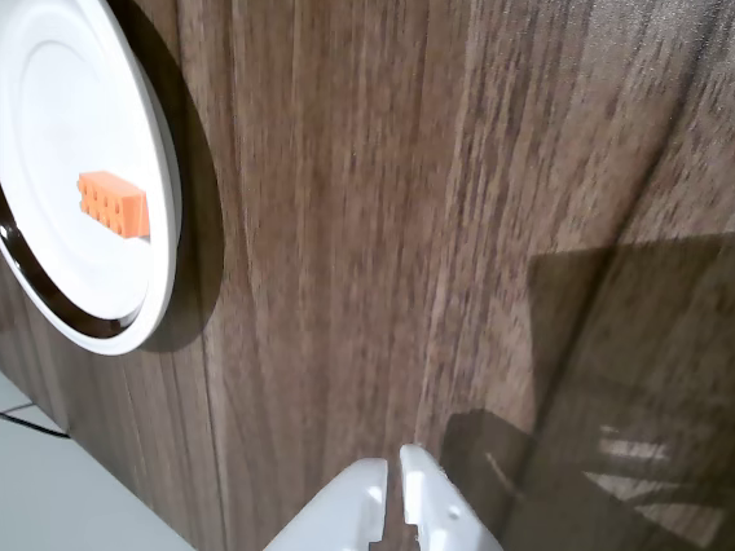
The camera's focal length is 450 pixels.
The point at column 246, row 114 and the point at column 381, row 489 differ in depth, and the closer of them is the point at column 381, row 489.
In camera coordinates, the point at column 122, row 224 has a depth of 182 mm.
The z-distance from the camera to the point at column 704, row 131 is 91 mm.
The range offset of the point at column 45, row 324 beyond the point at column 557, row 415 is 225 mm.
